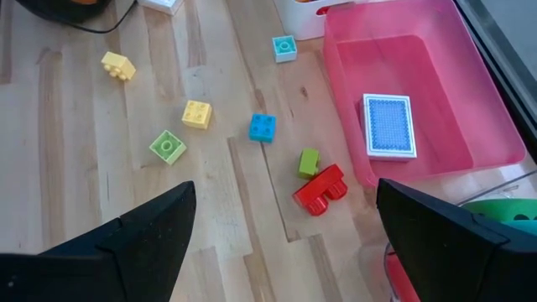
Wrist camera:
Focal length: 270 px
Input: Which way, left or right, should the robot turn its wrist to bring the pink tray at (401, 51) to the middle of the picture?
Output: right
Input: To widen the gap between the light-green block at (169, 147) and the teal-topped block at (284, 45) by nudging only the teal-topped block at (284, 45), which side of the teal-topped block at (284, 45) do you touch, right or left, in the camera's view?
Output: left
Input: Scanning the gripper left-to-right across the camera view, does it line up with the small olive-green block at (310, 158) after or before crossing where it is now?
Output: after
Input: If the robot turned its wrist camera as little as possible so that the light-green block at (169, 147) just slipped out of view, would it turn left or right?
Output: right
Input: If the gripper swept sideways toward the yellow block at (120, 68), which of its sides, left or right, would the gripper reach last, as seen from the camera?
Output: left
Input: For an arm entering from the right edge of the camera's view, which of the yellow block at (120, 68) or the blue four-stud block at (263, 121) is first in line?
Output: the blue four-stud block
